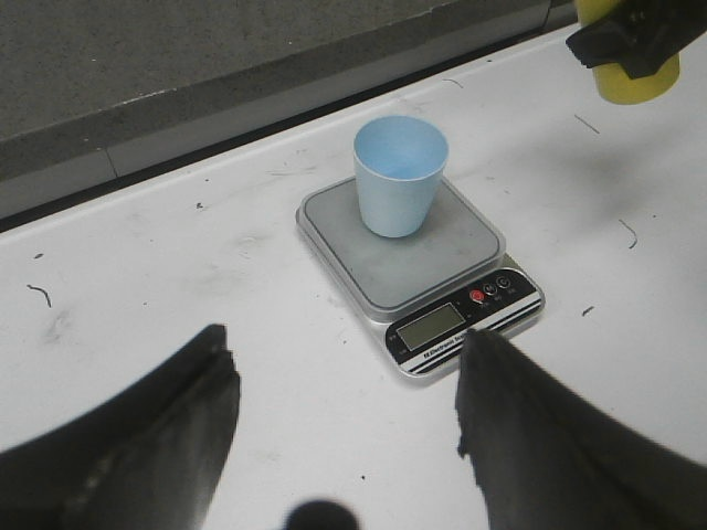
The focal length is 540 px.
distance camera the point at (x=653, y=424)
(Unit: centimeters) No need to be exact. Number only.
41
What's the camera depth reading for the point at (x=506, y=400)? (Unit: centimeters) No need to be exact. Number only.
10
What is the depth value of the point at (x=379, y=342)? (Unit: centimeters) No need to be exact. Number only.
43
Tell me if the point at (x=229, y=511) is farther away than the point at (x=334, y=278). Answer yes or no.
no
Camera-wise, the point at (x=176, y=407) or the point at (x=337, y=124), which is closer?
point at (x=176, y=407)
